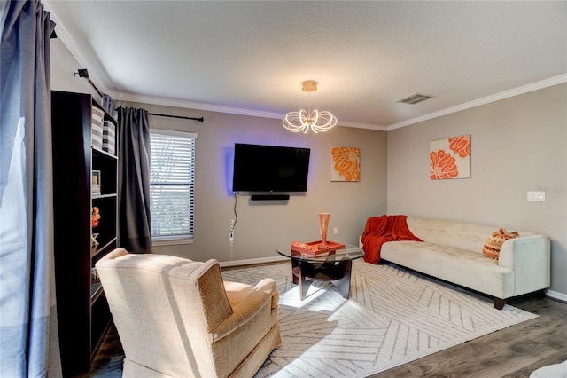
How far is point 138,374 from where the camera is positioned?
1.73 meters

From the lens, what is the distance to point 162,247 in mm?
4176

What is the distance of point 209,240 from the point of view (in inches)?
174

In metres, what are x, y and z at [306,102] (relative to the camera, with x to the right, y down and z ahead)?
(0.34, -1.23, 4.22)

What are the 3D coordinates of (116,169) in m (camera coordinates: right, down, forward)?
(-1.67, -0.19, 2.96)

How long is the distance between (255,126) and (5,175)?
11.6 ft

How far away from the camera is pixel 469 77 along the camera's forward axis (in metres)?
3.26

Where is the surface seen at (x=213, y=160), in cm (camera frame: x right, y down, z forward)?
(-104, -43, 444)

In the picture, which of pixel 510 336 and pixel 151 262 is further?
pixel 510 336

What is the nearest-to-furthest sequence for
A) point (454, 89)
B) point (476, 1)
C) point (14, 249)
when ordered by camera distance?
1. point (14, 249)
2. point (476, 1)
3. point (454, 89)

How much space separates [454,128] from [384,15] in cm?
304

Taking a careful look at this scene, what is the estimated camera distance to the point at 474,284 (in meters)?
3.27

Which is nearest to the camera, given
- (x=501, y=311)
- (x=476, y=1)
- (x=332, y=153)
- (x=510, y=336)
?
(x=476, y=1)

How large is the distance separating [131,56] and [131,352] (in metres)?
2.51

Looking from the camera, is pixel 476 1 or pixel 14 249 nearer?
pixel 14 249

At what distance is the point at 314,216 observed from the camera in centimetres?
514

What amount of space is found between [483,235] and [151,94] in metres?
4.71

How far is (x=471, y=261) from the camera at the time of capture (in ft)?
11.1

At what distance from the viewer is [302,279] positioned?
3.20 meters

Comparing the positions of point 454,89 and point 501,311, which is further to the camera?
point 454,89

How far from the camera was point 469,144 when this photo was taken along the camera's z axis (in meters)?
4.26

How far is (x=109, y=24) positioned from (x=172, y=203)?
2505mm

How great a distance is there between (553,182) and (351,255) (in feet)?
8.05
